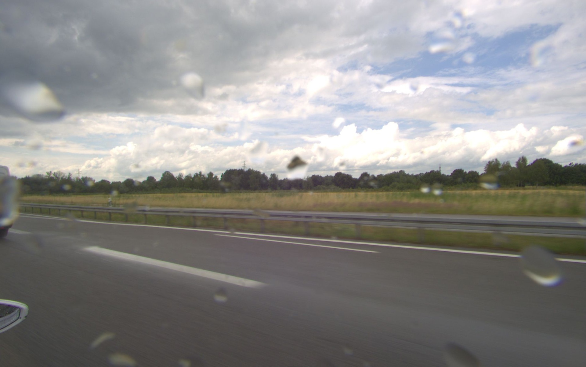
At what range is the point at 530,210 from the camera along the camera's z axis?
55.1ft

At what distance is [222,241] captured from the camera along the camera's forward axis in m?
9.36

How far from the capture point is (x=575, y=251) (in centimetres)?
780

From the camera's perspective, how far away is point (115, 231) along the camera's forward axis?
458 inches

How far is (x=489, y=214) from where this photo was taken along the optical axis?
16443 mm

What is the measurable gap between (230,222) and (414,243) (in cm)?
805

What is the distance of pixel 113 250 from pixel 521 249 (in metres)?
11.0

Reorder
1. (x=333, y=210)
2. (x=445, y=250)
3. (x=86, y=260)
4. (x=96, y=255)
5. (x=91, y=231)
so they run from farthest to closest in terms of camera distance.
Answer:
1. (x=333, y=210)
2. (x=91, y=231)
3. (x=445, y=250)
4. (x=96, y=255)
5. (x=86, y=260)

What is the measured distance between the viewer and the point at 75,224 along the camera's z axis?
14.8 metres

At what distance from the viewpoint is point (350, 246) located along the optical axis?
8.67 metres

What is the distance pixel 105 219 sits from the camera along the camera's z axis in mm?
18940

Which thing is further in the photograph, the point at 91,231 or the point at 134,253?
the point at 91,231

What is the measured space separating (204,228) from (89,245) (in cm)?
517

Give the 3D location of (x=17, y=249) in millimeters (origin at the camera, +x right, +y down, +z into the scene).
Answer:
(-7521, 1582, 8172)

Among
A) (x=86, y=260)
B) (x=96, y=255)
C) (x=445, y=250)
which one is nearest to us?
(x=86, y=260)

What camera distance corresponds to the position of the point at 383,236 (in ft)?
33.9

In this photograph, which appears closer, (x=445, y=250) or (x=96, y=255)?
(x=96, y=255)

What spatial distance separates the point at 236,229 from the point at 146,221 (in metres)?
6.69

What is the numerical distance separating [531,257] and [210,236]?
922 cm

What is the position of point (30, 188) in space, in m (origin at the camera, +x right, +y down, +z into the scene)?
(-8.81, -0.02, 10.03)

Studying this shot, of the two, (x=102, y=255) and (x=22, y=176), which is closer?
(x=102, y=255)

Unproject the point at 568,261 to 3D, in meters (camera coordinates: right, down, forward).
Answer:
(6.17, 1.57, 6.71)

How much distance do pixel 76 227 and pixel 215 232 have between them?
6.70 metres
